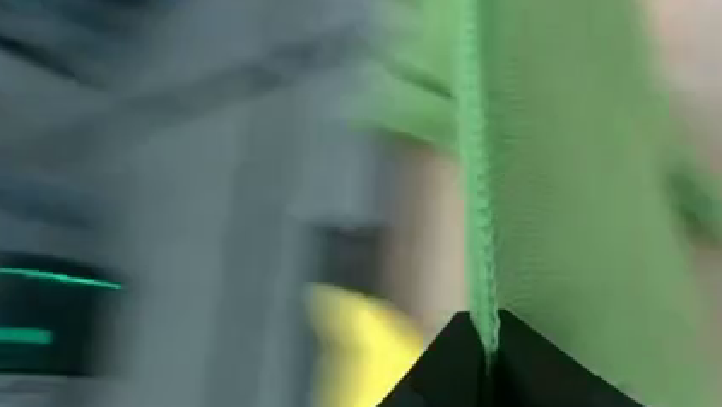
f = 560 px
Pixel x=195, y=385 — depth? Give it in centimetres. 215.3 centimetres from the camera.
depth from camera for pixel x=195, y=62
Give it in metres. It's about 2.821 metres away.
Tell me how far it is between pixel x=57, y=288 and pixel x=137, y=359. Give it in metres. It comes to 0.484 metres.
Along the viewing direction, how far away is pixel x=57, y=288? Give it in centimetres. Looks like 257.1 centimetres.
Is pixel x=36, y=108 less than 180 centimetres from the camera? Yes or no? no
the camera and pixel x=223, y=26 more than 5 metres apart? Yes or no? no
